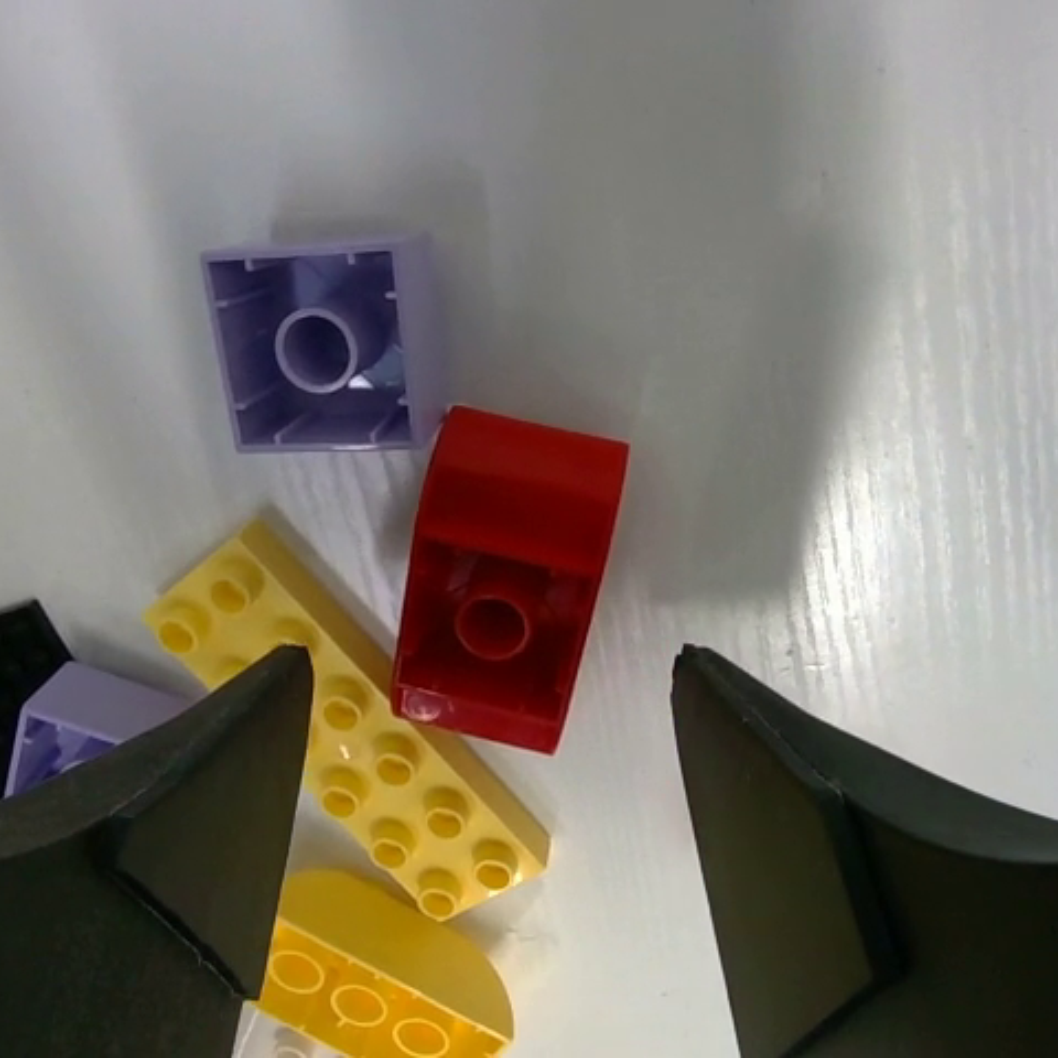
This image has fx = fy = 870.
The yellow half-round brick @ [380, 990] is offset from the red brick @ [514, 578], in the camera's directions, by 2.9 centimetres left, 9.3 centimetres down and 4.4 centimetres forward.
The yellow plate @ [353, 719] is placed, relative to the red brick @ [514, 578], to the left in this shot.
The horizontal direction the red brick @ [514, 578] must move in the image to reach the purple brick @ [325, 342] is left.
